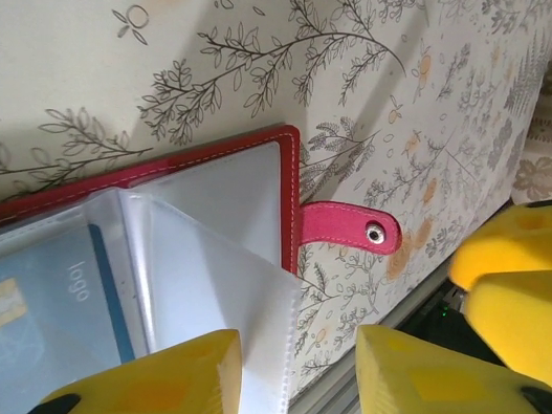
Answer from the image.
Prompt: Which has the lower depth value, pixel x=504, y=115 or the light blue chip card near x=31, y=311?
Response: The light blue chip card near x=31, y=311

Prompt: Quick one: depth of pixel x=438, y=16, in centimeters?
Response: 23.2 centimeters

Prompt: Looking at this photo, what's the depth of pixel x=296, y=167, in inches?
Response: 6.5 inches

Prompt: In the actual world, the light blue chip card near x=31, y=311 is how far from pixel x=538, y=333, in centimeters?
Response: 12.8 centimeters

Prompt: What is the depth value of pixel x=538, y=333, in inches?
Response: 4.0 inches

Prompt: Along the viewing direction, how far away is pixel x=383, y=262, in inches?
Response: 11.3 inches

